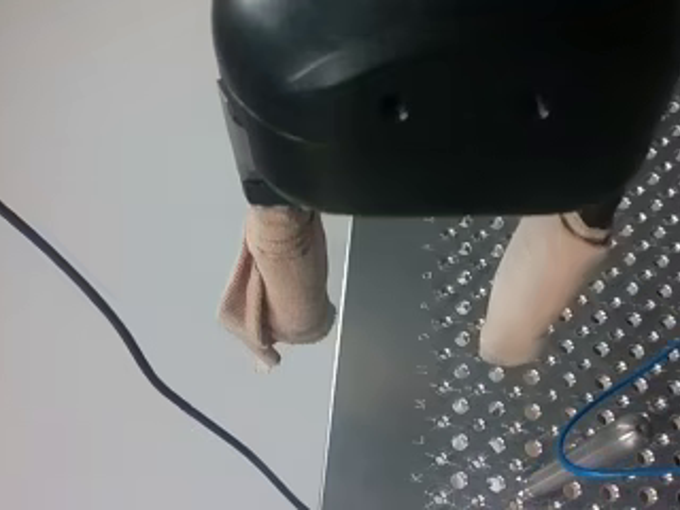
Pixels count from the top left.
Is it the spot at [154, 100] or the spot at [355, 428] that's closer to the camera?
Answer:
The spot at [355, 428]
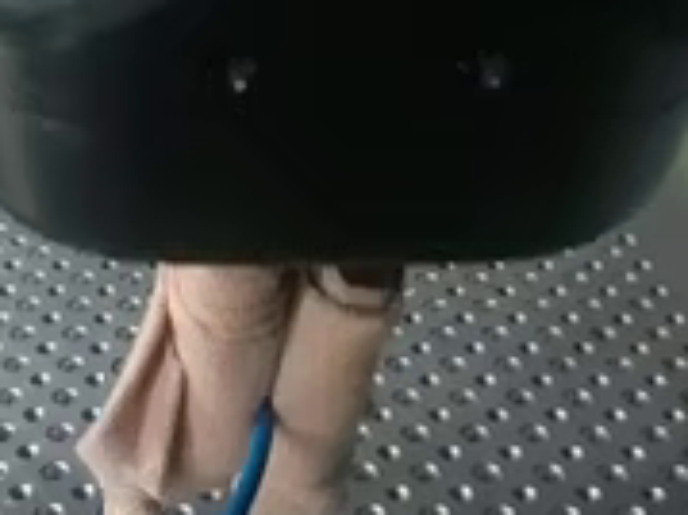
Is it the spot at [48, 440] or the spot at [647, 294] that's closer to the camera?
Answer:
The spot at [48, 440]
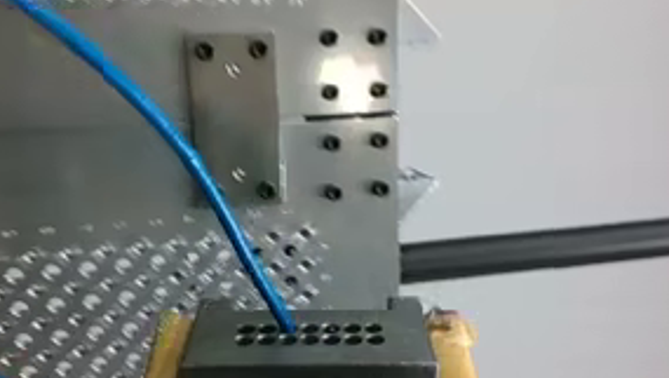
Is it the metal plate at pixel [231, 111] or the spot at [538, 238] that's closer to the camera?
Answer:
The metal plate at pixel [231, 111]
